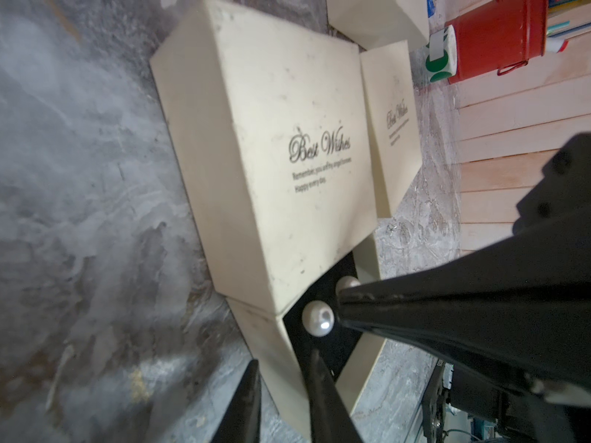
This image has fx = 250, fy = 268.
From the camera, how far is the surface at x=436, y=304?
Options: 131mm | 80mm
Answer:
80mm
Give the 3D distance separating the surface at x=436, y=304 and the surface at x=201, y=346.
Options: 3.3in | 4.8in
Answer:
3.3in
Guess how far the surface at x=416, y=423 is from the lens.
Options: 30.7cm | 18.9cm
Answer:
30.7cm
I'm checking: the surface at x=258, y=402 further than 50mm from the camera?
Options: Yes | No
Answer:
Yes
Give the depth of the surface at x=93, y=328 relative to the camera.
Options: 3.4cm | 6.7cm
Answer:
6.7cm
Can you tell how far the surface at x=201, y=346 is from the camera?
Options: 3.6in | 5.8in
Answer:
3.6in
